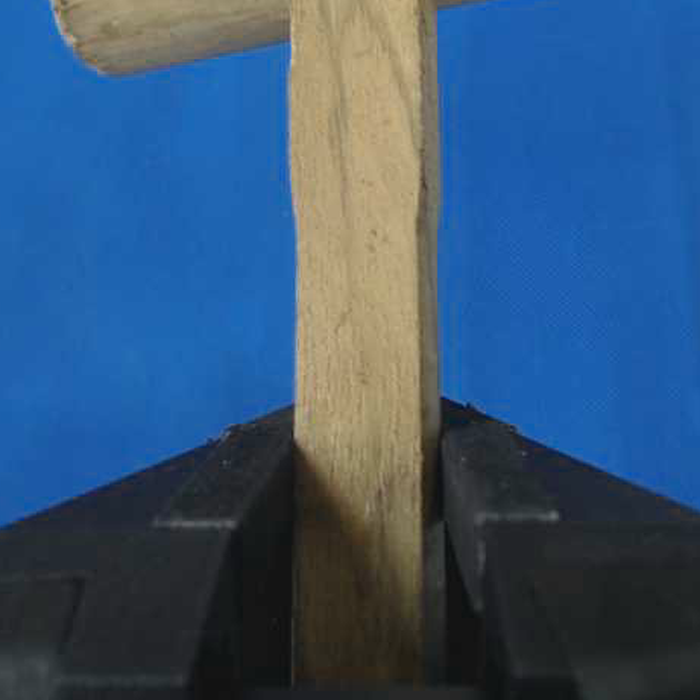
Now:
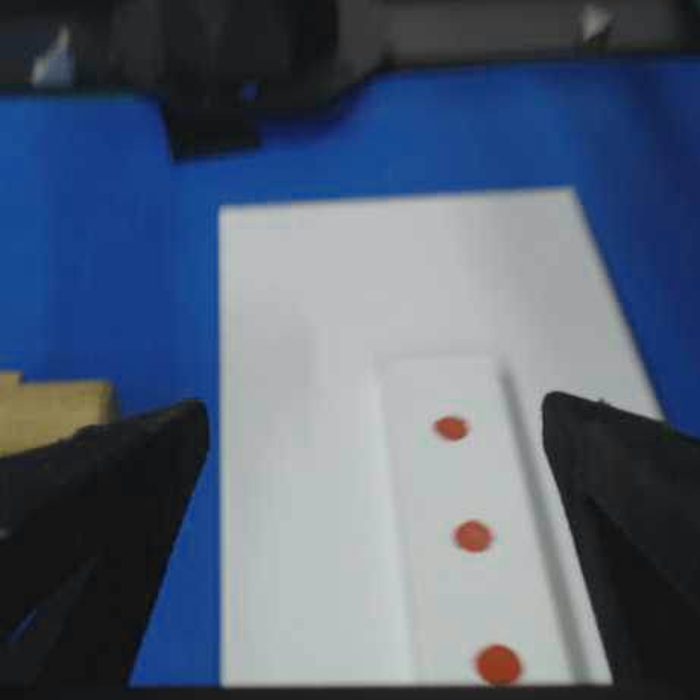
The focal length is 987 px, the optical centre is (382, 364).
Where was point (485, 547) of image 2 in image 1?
out of view
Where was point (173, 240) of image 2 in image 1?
out of view
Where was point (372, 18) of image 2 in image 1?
out of view
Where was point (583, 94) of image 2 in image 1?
out of view
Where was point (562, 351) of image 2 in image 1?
out of view
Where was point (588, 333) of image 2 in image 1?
out of view
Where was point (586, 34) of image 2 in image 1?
out of view
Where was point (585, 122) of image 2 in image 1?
out of view
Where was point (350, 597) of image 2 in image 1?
out of view
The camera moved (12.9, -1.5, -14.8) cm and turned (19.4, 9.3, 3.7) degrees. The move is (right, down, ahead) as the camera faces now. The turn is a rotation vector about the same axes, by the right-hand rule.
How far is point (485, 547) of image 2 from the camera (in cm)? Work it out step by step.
In image 1: out of view, so can't triangulate
Estimated depth ≈ 42.0 cm
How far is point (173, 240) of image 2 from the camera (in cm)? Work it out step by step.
In image 1: out of view, so can't triangulate
Estimated depth ≈ 57.5 cm
